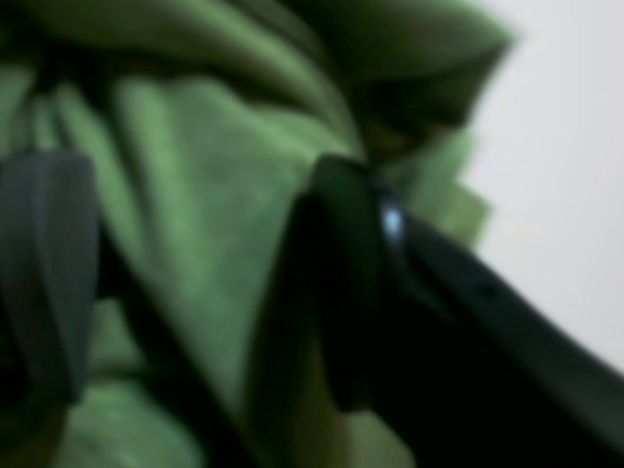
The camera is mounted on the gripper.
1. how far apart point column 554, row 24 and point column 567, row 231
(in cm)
Estimated: 7.5 centimetres.
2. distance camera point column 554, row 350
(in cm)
I'd estimate 7.3 centimetres.
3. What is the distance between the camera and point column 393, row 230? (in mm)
Maybe 88 millimetres.
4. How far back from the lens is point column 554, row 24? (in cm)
23.6 centimetres or so.
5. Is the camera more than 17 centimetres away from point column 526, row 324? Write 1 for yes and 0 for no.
0
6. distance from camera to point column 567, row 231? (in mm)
About 221 millimetres.
